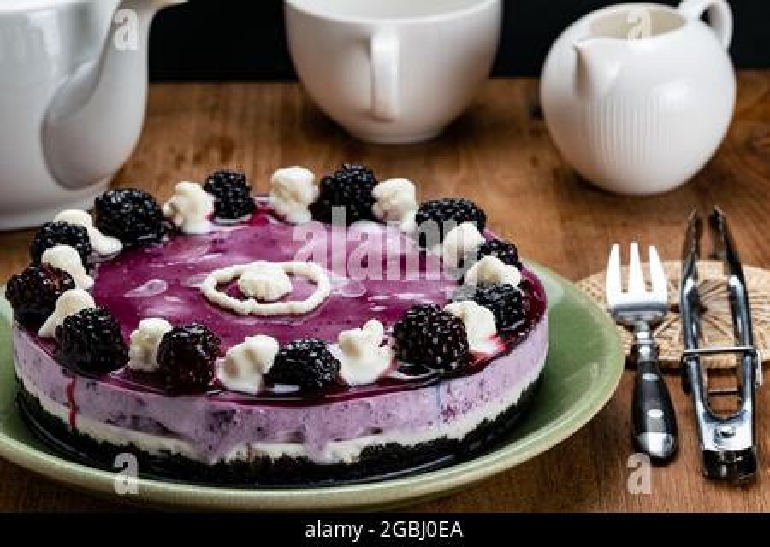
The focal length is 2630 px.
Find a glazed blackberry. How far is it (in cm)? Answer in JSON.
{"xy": [91, 342], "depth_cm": 85.7}
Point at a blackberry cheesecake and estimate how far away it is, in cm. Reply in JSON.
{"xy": [278, 329], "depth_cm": 88.7}
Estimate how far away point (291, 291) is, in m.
0.92
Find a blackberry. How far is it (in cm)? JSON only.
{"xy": [430, 337], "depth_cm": 85.3}
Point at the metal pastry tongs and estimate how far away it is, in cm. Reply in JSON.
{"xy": [714, 428], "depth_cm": 90.6}
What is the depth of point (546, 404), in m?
0.91
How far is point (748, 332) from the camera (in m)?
0.97
